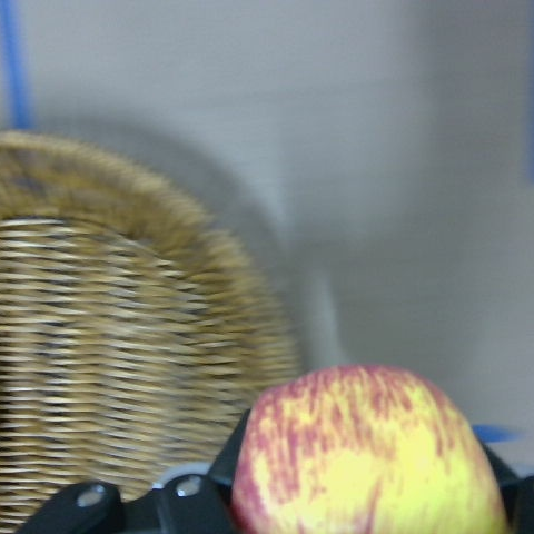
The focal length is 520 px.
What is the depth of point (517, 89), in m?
0.23
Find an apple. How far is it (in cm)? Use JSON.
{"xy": [353, 450], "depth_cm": 10.8}
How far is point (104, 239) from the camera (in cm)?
25.1
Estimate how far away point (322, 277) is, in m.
0.26
